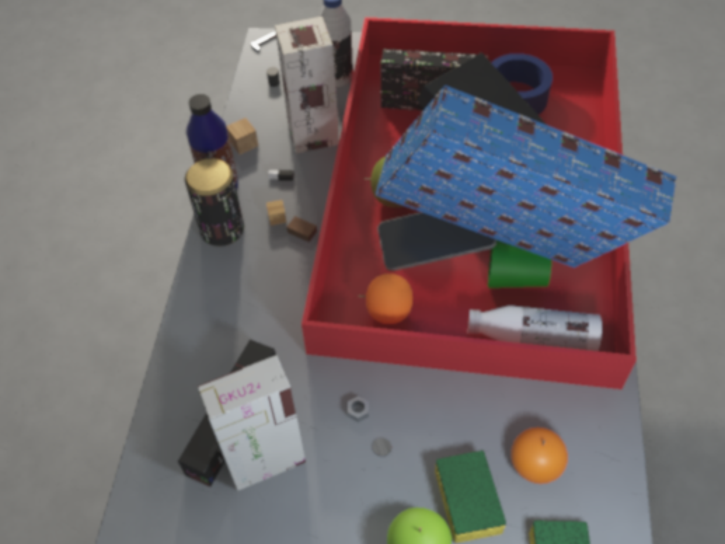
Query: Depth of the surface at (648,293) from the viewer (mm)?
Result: approx. 1885 mm
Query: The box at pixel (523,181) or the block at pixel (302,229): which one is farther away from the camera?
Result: the block
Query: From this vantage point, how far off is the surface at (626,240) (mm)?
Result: approx. 984 mm
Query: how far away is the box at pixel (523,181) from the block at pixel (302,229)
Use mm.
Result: approx. 385 mm
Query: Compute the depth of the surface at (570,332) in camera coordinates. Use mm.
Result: approx. 1041 mm
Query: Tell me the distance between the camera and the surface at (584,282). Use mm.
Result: approx. 1139 mm
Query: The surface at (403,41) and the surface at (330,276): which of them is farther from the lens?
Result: the surface at (403,41)
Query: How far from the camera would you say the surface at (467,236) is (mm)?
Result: approx. 1099 mm
